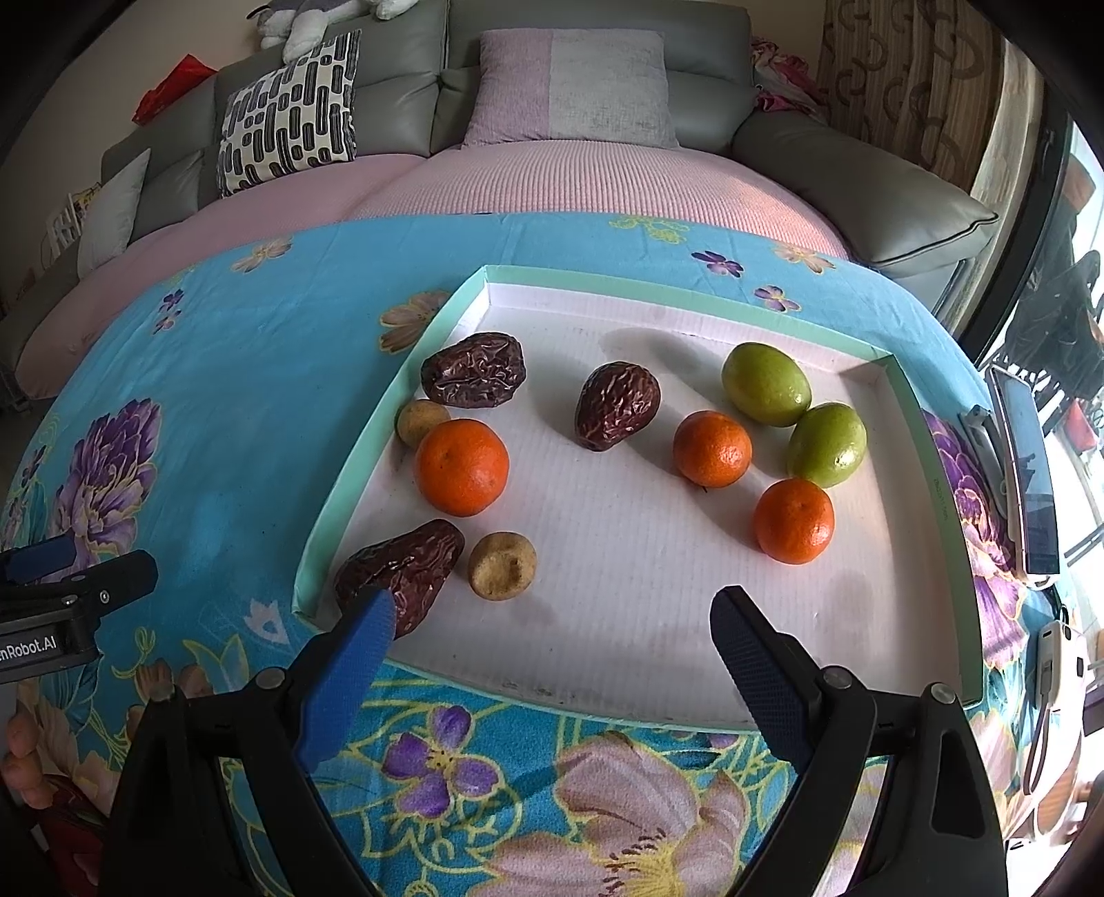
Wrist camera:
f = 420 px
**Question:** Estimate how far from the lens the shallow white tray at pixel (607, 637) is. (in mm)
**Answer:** Its depth is about 151 mm.

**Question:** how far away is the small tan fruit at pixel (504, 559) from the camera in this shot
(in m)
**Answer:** 0.146 m.

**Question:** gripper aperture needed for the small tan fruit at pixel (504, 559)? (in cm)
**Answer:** Maybe 2.4 cm.

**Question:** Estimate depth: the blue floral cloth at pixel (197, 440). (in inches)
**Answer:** Approximately 8.1 in.

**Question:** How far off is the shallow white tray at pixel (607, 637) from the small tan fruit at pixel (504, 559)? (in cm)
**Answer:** approx 5.0 cm

